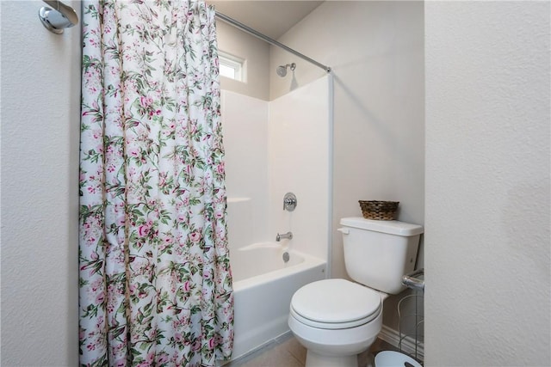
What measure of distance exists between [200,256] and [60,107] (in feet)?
2.89

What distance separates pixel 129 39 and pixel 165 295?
1229 millimetres

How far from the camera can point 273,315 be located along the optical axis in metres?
1.55

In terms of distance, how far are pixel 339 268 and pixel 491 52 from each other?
5.47 ft

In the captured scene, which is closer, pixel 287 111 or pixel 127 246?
pixel 127 246

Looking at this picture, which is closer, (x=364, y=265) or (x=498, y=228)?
(x=498, y=228)

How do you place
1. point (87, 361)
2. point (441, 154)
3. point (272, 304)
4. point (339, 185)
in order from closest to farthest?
point (441, 154)
point (87, 361)
point (272, 304)
point (339, 185)

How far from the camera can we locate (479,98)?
1.39 ft

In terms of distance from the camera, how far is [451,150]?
457mm

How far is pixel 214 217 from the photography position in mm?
1356

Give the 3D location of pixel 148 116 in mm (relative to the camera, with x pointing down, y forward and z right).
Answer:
(-327, 1162, -618)

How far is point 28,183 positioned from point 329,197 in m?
1.65

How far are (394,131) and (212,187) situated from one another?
1.19 meters

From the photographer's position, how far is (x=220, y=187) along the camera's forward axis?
53.9 inches

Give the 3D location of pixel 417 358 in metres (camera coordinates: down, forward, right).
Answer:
(0.98, 1.33, 0.79)

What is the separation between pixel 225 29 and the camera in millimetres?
2209

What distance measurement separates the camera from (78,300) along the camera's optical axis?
0.96 m

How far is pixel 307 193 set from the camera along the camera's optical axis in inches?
80.0

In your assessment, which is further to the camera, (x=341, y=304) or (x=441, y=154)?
(x=341, y=304)

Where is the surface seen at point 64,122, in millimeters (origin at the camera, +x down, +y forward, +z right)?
(-198, 774, -685)

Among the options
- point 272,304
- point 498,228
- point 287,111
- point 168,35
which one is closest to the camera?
point 498,228

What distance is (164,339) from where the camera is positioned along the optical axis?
1169 millimetres

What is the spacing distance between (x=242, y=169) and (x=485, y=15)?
198 centimetres
